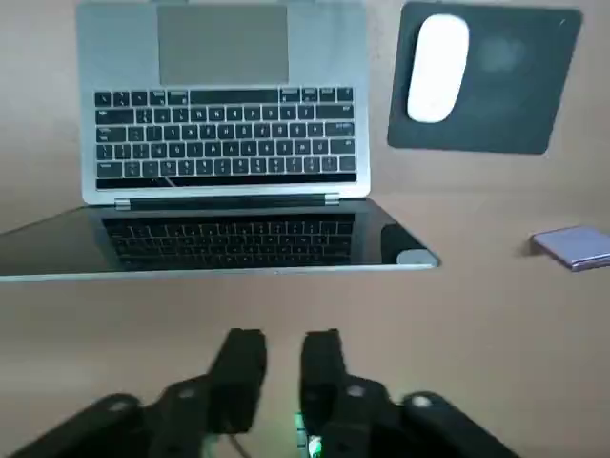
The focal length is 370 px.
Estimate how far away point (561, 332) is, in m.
0.572
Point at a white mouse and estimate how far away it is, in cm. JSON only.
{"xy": [443, 40], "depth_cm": 40.3}
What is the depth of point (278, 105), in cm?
38.9
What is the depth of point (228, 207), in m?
0.374
